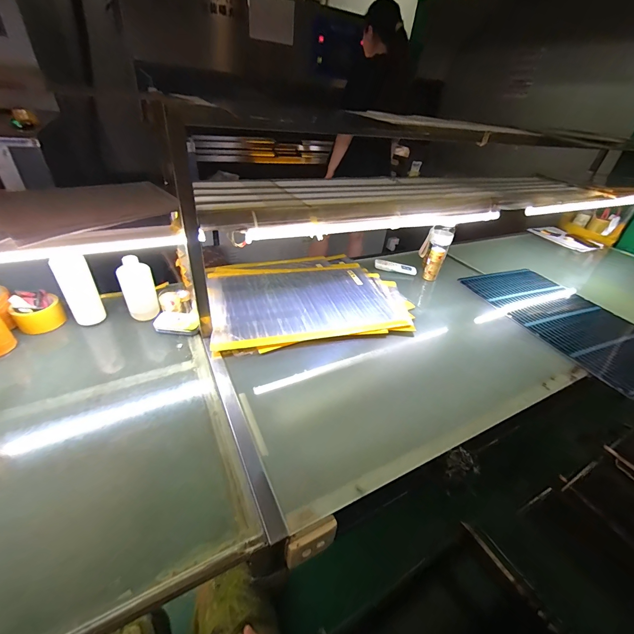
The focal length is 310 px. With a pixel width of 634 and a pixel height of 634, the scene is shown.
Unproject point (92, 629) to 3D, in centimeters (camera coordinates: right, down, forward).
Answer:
(-26.9, 37.4, 36.9)

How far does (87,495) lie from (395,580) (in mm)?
779

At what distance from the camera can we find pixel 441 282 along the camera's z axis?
131.1 cm

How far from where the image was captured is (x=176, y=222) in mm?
629

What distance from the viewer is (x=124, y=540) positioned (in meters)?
0.443

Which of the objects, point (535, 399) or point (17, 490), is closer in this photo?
point (17, 490)

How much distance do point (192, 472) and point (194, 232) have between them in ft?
1.510

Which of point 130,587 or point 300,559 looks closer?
point 130,587

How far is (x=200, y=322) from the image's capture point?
77.6cm

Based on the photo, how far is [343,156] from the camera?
158.1cm

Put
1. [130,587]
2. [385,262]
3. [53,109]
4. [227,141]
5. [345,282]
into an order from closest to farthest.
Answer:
[130,587] < [345,282] < [385,262] < [53,109] < [227,141]

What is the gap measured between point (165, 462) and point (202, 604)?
0.755 feet

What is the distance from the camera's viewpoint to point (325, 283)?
1047mm

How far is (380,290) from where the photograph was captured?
41.06 inches

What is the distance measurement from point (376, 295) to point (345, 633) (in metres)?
0.907

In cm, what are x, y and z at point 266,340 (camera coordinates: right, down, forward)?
(-12.6, 6.0, 77.4)

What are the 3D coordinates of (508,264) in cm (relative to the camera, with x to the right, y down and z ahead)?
(112.1, -30.5, 180.6)

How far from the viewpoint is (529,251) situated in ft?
5.787

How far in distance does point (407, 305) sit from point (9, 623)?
0.995 metres

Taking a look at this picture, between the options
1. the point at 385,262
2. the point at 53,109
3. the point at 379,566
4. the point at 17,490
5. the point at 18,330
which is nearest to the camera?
the point at 17,490

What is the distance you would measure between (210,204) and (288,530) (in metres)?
0.622

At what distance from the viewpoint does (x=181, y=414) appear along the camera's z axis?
0.596m
